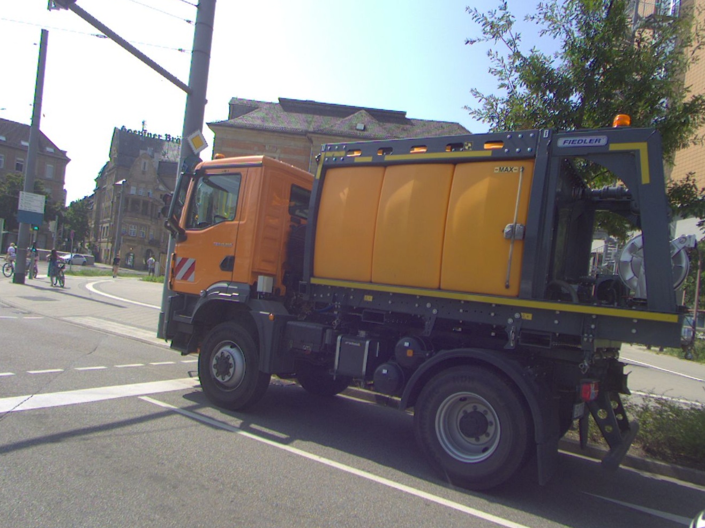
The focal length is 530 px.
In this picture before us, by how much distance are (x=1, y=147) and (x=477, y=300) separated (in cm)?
9352

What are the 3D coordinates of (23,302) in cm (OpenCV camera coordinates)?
(-1001, 113, 1588)

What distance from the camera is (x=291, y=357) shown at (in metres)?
6.16

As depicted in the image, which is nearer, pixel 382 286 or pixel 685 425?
pixel 382 286

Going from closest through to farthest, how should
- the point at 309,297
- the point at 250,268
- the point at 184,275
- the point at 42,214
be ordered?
1. the point at 309,297
2. the point at 250,268
3. the point at 184,275
4. the point at 42,214

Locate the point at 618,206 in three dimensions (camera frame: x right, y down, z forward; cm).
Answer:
(304, -62, 616)

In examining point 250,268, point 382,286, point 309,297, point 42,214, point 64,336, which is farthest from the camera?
point 42,214

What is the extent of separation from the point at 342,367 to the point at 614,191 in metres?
4.13

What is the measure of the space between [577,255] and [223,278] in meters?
4.26

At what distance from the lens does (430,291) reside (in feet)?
16.1

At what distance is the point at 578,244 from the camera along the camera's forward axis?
251 inches

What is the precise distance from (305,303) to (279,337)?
129cm

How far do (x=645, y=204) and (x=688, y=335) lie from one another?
2501 millimetres

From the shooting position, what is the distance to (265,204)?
6389 mm

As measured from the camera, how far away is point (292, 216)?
686 cm

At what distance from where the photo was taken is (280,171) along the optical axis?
21.8 feet

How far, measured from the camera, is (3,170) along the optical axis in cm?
7960

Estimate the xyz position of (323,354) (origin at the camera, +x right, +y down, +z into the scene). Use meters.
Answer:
(-0.33, 1.00, 6.01)

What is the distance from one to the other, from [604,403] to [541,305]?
94 centimetres

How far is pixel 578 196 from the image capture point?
6.01 meters

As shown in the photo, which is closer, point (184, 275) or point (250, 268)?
point (250, 268)

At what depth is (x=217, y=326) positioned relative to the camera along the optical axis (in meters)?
7.12

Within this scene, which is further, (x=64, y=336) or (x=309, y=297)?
(x=64, y=336)
